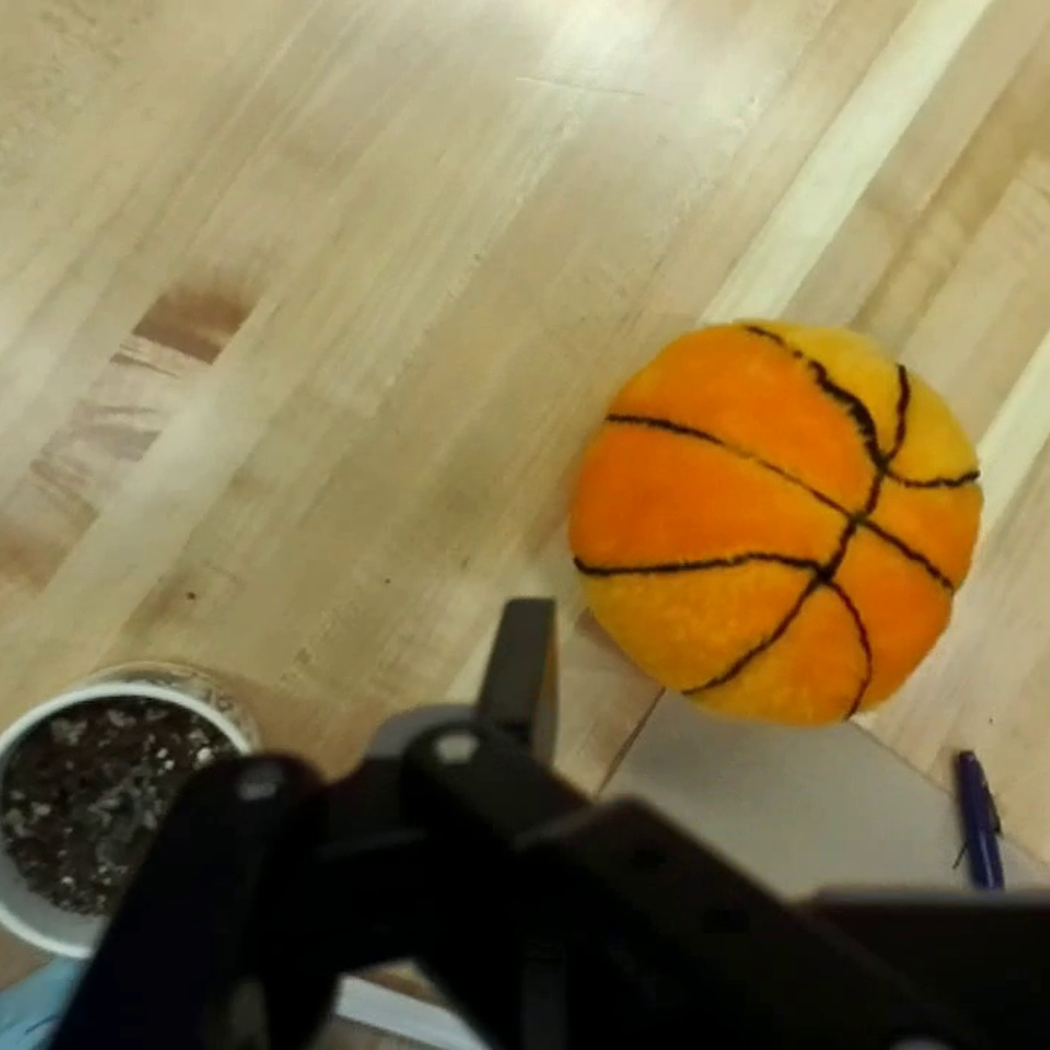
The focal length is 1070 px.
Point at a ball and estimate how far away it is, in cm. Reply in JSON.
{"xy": [776, 527], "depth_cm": 31.5}
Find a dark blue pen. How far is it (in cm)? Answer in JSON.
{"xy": [979, 826], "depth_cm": 44.1}
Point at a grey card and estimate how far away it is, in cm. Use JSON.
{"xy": [759, 796], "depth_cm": 42.1}
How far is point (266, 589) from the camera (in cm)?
37.1
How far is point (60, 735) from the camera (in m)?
0.32
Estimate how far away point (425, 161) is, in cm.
38.2
